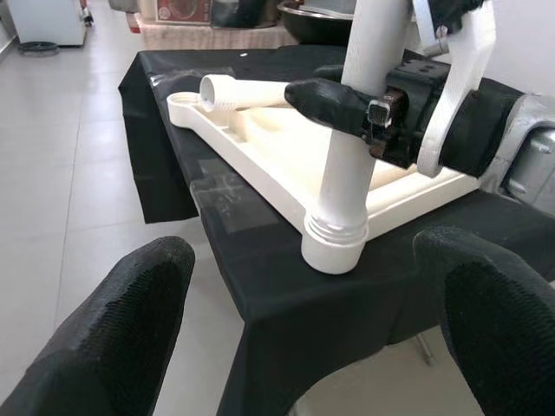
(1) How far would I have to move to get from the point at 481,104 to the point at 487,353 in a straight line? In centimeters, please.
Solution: About 16 cm, straight-line.
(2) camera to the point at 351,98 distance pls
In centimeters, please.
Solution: Close to 21 cm.
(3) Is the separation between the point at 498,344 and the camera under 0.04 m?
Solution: No.
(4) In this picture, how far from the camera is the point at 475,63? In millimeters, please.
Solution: 177 mm or so.
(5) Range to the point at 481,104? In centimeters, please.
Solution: Depth: 19 cm.
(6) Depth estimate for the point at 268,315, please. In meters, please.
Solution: 0.27 m.
